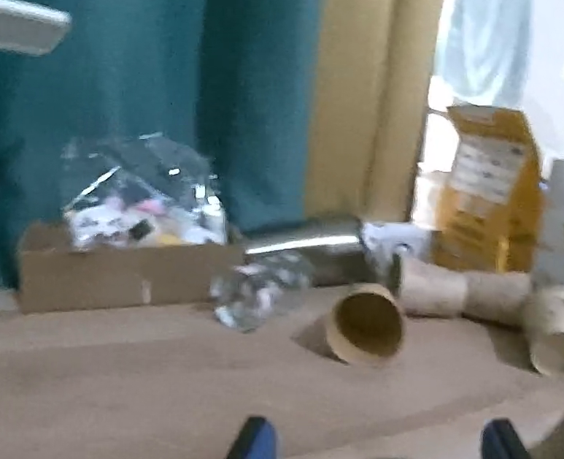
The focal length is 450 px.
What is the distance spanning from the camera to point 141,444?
258 millimetres

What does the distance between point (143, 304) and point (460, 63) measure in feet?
5.319

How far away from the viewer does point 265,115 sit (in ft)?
1.731

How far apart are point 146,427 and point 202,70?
1.472ft

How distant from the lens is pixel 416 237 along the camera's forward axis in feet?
2.057

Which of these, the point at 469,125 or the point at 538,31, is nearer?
the point at 469,125

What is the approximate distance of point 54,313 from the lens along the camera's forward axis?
0.436 metres

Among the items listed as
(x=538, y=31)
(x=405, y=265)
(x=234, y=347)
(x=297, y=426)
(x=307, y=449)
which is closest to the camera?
(x=307, y=449)

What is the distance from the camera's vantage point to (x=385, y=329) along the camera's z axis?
39.6 centimetres

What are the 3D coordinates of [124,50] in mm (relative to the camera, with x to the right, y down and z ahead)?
(-197, -221, 492)

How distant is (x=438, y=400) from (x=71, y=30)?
55.2 cm

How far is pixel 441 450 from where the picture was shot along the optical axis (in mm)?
262

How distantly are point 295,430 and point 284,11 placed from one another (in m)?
0.439

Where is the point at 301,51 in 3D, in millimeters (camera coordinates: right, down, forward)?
(15, -209, 498)

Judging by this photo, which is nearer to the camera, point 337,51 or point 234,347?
point 234,347

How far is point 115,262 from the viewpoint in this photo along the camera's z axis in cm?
45.1

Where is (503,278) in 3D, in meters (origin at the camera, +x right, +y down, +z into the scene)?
(0.253, 0.050, 0.469)

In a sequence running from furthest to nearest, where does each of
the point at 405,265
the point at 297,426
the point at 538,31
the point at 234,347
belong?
1. the point at 538,31
2. the point at 405,265
3. the point at 234,347
4. the point at 297,426

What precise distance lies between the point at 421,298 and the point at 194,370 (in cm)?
25.8

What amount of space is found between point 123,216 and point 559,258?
493mm

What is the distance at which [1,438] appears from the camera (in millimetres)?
241

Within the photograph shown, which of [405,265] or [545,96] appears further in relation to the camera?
[545,96]

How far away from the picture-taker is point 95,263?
0.442m
